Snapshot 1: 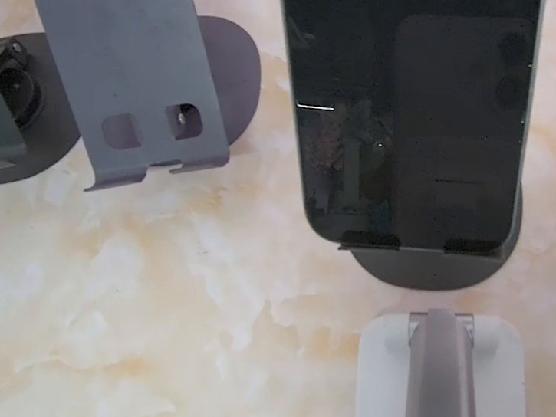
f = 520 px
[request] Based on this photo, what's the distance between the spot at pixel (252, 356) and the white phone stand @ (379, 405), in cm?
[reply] 5.6 cm.
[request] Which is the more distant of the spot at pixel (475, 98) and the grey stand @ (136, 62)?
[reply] The grey stand @ (136, 62).
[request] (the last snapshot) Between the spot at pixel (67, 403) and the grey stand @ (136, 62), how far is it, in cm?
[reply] 13.3 cm.
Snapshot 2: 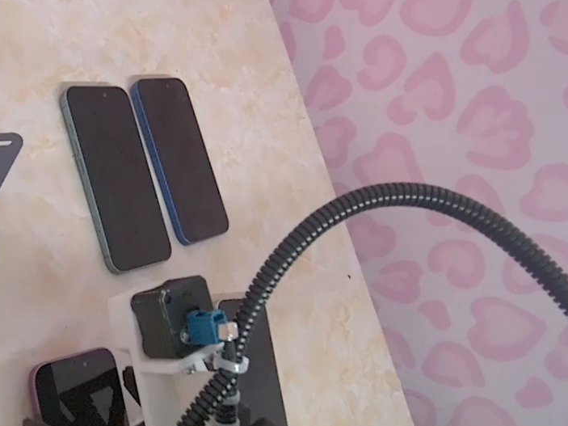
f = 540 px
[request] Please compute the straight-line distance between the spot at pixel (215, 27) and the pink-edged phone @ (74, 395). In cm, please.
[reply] 43.6 cm.
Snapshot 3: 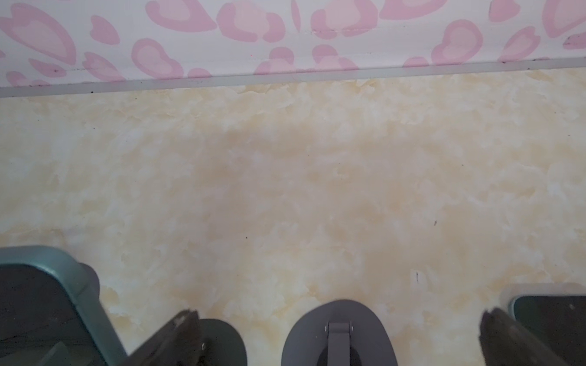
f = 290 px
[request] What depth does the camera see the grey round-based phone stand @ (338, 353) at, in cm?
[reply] 20.9 cm.
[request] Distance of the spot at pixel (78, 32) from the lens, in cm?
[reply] 37.3 cm.
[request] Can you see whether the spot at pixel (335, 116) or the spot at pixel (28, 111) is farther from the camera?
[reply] The spot at pixel (28, 111).
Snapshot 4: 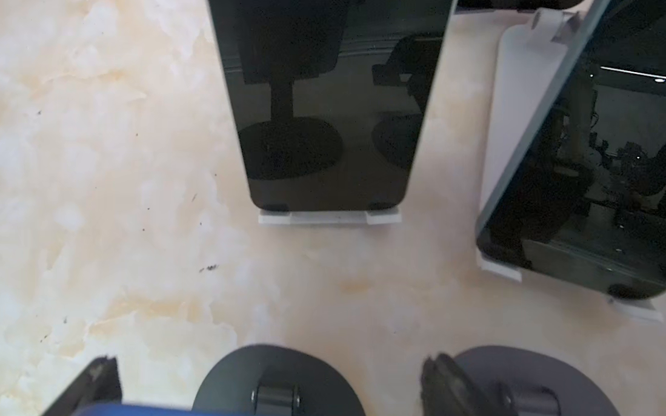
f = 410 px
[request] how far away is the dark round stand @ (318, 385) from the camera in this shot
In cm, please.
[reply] 19.8 cm.
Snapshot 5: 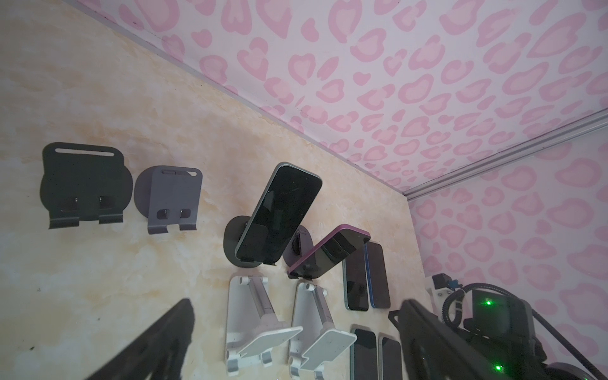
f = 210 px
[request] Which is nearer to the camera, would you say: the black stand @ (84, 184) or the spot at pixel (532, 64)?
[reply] The black stand @ (84, 184).
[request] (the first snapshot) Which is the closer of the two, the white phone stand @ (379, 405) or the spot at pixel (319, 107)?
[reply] The spot at pixel (319, 107).
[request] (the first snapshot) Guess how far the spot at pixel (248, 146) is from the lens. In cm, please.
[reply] 26.2 cm.
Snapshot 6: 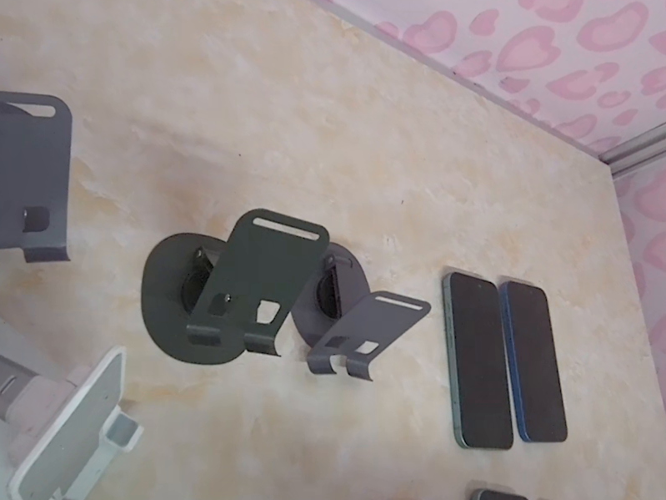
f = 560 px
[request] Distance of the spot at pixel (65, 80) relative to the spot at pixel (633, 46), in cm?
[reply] 61.7 cm.
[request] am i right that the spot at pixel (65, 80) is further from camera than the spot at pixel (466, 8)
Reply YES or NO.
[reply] NO.
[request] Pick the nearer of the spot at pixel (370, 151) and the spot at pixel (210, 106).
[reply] The spot at pixel (210, 106).
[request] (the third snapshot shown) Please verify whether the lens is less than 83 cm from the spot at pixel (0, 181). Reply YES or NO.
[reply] YES.
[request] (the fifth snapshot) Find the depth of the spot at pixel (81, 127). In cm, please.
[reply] 28.3 cm.
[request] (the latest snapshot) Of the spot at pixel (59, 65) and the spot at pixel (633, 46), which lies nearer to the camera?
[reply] The spot at pixel (59, 65).
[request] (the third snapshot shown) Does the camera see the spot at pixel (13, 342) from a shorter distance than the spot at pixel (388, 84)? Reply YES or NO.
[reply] YES.
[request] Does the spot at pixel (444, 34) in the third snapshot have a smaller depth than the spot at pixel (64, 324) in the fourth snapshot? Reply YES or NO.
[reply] NO.
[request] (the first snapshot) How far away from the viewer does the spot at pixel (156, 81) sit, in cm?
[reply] 24.0 cm.
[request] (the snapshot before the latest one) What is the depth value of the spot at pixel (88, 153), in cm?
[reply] 21.2 cm.
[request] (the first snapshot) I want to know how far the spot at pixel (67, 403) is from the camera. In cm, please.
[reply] 24.2 cm.
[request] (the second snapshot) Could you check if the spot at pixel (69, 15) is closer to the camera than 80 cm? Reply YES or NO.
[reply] YES.
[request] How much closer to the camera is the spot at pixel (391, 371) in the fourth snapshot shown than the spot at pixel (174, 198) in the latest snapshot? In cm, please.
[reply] 17.7 cm.
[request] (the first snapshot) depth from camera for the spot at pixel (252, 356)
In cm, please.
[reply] 22.5 cm.
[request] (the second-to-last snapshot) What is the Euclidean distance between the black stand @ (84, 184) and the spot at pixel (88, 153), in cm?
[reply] 3.3 cm.
